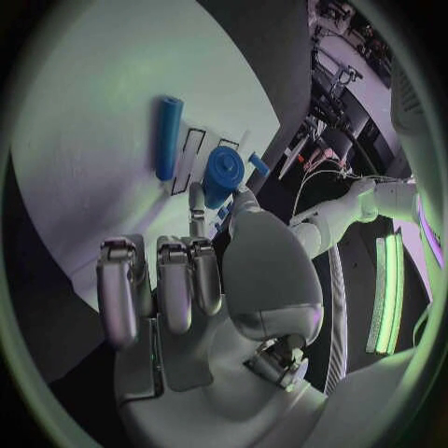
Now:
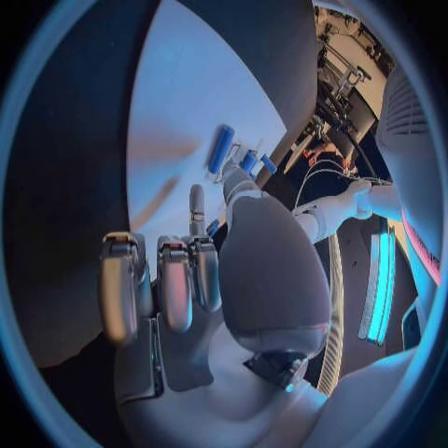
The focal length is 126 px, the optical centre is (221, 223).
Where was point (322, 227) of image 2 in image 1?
[325, 236]
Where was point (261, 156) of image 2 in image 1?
[251, 153]
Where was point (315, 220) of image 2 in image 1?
[316, 229]
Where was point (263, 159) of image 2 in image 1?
[253, 158]
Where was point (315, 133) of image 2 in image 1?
[310, 136]
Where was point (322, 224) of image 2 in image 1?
[325, 232]
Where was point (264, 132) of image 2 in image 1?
[251, 121]
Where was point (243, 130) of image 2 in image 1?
[216, 112]
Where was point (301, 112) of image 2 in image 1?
[295, 106]
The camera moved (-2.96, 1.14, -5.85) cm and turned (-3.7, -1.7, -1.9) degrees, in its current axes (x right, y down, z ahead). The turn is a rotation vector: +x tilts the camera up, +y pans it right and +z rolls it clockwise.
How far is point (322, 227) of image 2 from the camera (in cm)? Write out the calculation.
Match in image 1: (325, 236)
Lens distortion: too large to triangulate
Depth by eye ≈ 33.6 cm
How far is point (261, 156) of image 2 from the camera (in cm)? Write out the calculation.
Match in image 1: (251, 153)
Lens distortion: too large to triangulate
Depth by eye ≈ 28.4 cm
